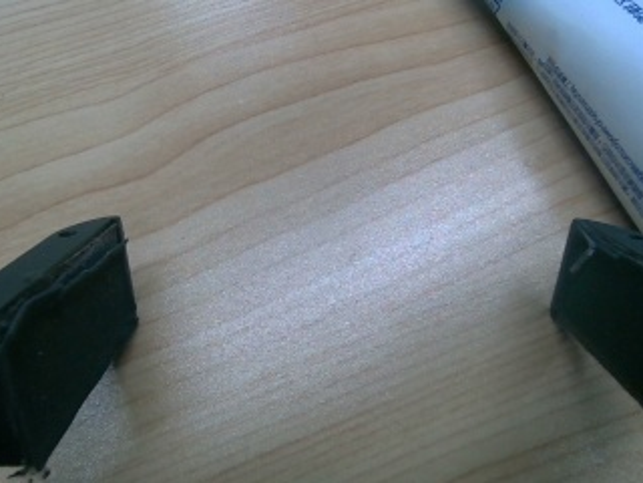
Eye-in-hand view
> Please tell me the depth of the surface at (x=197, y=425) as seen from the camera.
9.0 cm.
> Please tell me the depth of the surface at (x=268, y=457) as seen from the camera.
8.8 cm.
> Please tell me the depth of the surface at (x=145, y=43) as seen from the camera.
12.8 cm.
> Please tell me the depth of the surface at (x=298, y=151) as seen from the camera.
11.5 cm.
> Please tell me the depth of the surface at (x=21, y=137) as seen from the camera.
11.4 cm.
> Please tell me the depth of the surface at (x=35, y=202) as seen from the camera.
10.8 cm.
